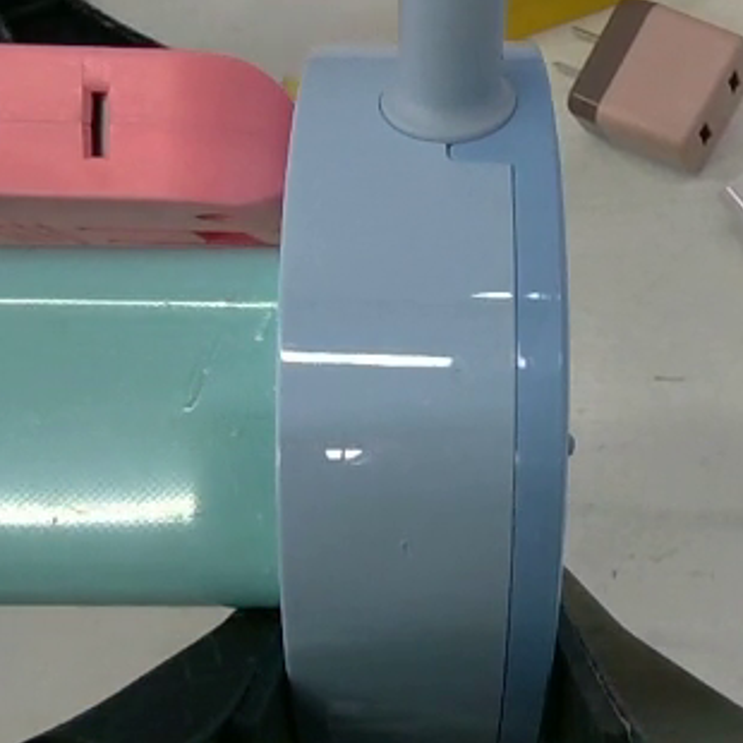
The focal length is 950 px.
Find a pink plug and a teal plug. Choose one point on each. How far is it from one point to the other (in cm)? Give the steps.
Pink plug: at (46, 147), depth: about 10.1 cm
Teal plug: at (82, 446), depth: about 10.1 cm
Gap in the image plane: about 3.3 cm
Depth gap = 10.1 - 10.1 = 0.0 cm
Straight-line distance = sqrt(gap in the image plane^2 + depth gap^2) = sqrt(3.3^2 + 0.0^2) = 3.3 cm
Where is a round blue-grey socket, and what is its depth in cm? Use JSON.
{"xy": [418, 399], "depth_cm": 8.8}
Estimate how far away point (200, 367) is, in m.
0.100
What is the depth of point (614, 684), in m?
0.091
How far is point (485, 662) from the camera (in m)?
0.097
